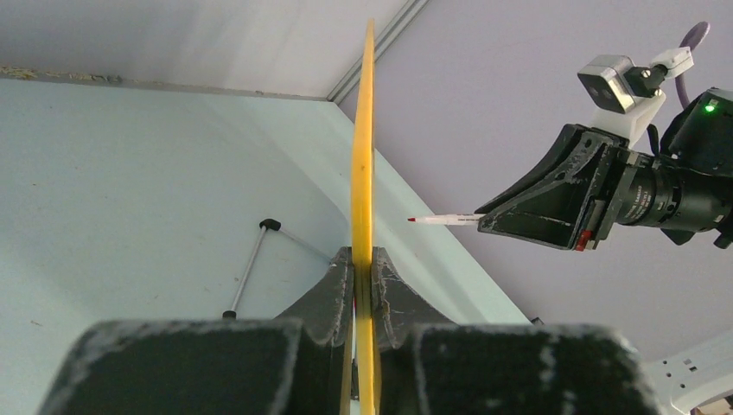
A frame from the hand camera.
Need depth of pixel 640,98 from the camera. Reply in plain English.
Estimated at 11.4 inches.
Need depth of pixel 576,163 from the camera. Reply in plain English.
Estimated at 11.9 inches.
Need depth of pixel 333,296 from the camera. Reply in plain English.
Estimated at 3.6 inches.
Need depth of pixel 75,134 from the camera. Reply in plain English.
Estimated at 12.7 inches.
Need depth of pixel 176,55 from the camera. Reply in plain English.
Estimated at 18.1 inches.
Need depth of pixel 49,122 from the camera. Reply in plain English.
Estimated at 12.3 inches.
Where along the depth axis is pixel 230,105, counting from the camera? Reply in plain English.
Pixel 230,105 sits about 21.4 inches away.
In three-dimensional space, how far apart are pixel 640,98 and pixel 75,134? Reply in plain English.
Best guess: 18.7 inches.
